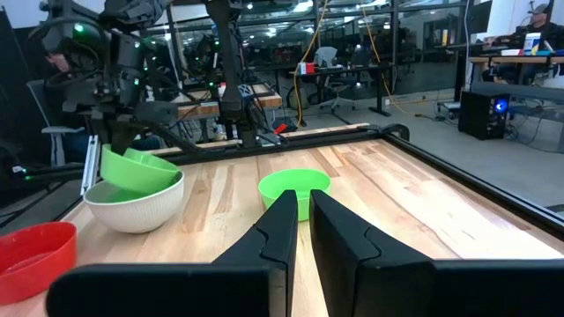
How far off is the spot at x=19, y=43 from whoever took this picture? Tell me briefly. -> 2.75 metres, roughly.
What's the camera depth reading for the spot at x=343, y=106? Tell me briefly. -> Close to 4.38 metres.
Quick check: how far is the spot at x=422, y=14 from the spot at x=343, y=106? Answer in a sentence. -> I'd say 1.62 metres.
